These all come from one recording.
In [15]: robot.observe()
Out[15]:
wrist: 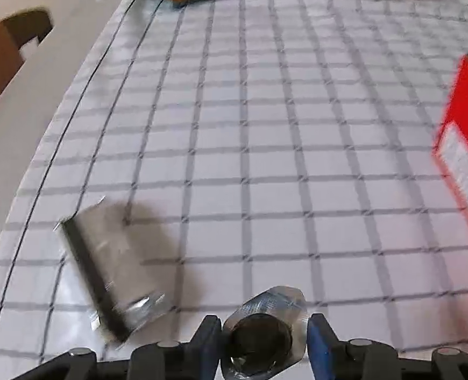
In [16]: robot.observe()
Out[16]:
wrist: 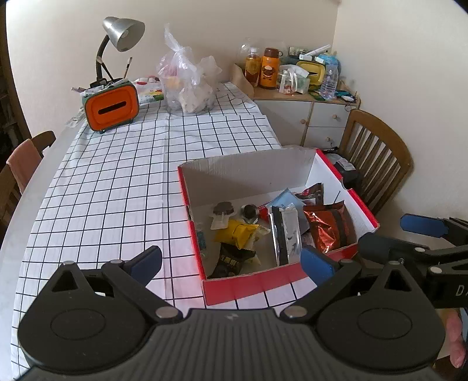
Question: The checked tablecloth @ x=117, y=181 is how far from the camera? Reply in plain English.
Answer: The depth is 48.0 centimeters.

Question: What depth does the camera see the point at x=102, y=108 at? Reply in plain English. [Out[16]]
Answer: I'd estimate 58.1 centimeters.

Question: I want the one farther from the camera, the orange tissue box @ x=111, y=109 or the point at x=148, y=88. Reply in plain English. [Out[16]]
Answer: The point at x=148, y=88 is deeper.

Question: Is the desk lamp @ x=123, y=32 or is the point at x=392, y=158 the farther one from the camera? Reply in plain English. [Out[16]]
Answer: It's the point at x=392, y=158.

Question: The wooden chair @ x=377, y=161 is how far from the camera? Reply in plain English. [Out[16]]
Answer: I'd estimate 86.0 centimeters.

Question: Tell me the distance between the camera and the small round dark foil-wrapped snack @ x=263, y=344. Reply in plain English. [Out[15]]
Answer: 14.4 centimeters, roughly.

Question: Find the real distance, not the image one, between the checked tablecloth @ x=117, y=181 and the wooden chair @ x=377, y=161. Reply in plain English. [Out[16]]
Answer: Around 104.8 centimeters, point to point.

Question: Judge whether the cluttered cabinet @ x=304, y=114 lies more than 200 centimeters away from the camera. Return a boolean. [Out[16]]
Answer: False

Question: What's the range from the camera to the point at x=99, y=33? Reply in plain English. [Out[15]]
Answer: Roughly 57.9 centimeters.

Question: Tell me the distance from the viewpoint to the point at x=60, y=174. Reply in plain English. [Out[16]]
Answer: I'd say 48.8 centimeters.

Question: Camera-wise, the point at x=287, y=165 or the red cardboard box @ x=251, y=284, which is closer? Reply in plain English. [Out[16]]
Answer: The red cardboard box @ x=251, y=284 is nearer the lens.

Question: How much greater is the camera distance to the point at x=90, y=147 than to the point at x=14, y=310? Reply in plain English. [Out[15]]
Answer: Looks like 12.0 centimeters.

